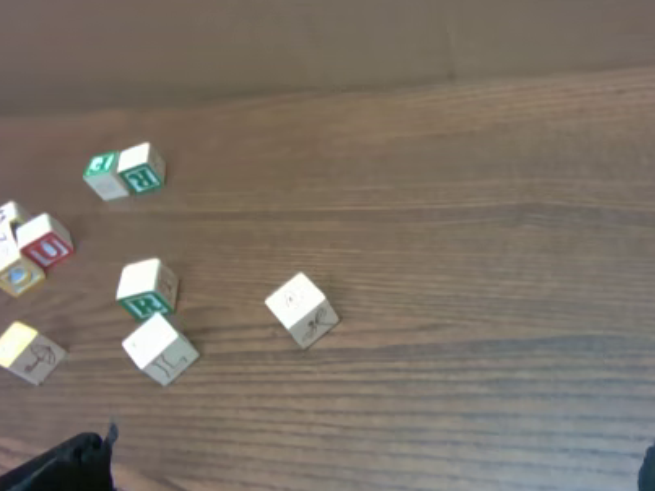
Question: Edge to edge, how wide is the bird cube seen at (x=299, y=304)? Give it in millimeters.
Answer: About 40 mm

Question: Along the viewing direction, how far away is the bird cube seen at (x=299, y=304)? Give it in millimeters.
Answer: About 326 mm

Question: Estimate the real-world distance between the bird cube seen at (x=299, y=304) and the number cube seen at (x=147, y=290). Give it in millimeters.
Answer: About 123 mm

